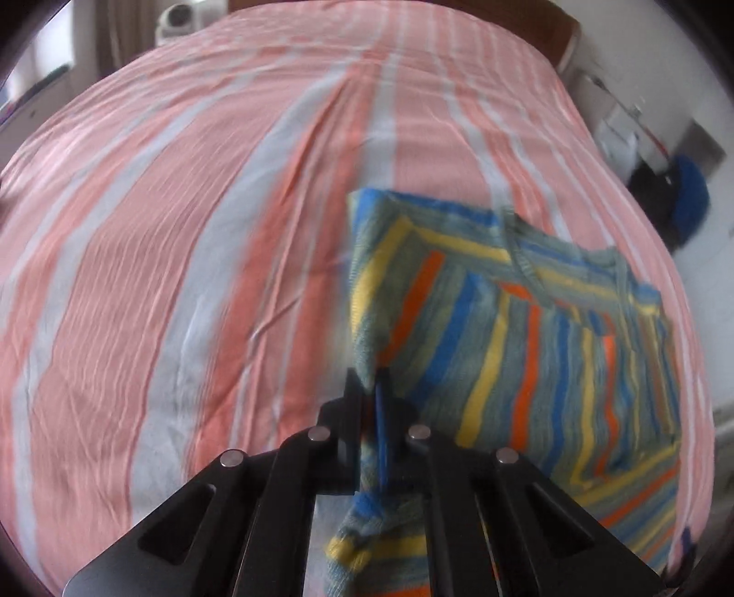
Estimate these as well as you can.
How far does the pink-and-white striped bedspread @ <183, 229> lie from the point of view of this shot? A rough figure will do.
Looks like 124 mm.
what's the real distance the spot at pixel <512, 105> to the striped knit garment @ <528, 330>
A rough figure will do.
Around 571 mm.
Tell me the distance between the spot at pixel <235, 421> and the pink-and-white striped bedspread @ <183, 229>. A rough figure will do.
Looks like 102 mm.
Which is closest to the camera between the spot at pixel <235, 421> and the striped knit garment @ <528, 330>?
The spot at pixel <235, 421> is nearer.
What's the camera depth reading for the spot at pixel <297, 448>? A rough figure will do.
Depth: 68 mm.
